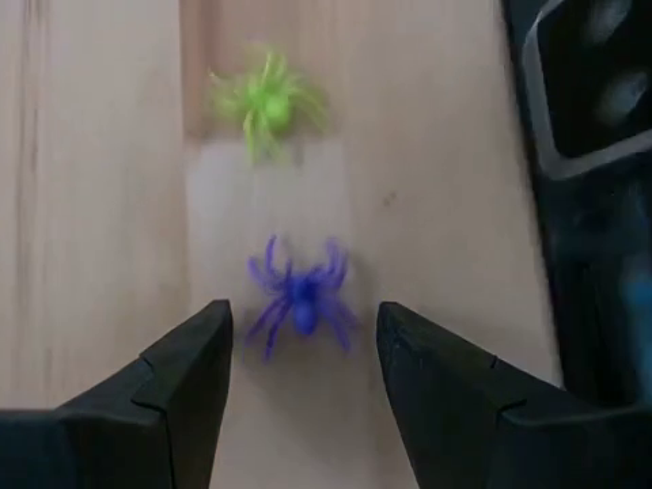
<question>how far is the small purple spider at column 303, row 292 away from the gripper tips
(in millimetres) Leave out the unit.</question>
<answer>10</answer>
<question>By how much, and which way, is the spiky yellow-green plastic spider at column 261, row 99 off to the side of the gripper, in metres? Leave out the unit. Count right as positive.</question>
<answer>-0.012</answer>
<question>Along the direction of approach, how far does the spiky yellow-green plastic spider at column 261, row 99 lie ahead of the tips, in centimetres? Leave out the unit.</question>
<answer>3.4</answer>
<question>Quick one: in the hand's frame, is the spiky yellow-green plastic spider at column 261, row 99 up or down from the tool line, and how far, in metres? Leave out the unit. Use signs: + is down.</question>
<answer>-0.052</answer>
